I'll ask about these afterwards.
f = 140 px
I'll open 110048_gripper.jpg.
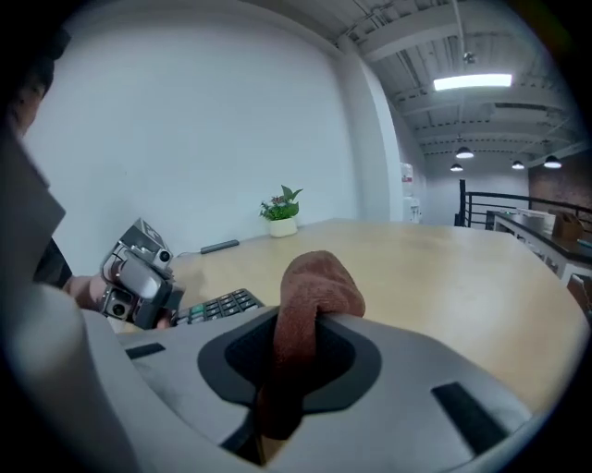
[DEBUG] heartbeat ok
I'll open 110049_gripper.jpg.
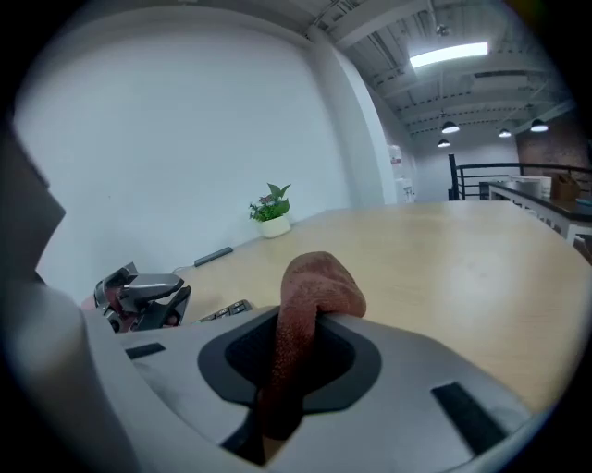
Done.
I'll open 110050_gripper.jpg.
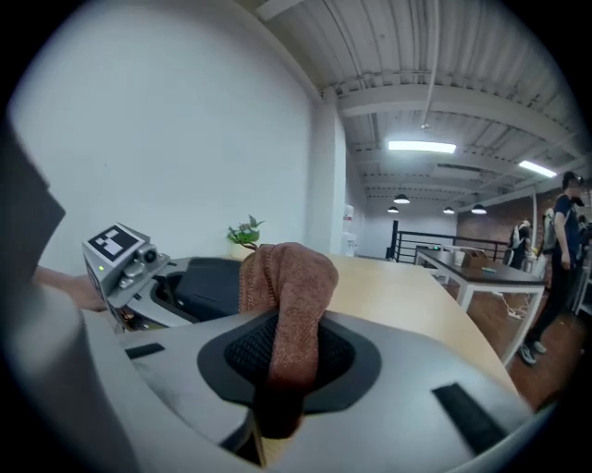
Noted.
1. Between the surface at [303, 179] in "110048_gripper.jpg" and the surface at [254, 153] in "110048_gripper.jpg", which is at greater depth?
The farther one is the surface at [303, 179] in "110048_gripper.jpg".
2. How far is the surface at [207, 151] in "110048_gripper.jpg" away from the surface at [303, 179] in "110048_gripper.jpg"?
It comes to 55.6 centimetres.
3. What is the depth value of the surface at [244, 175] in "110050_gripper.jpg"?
Looks like 80.5 centimetres.
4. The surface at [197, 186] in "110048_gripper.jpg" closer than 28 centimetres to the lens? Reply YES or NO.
NO.
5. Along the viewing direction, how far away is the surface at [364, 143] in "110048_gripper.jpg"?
108.6 centimetres or so.
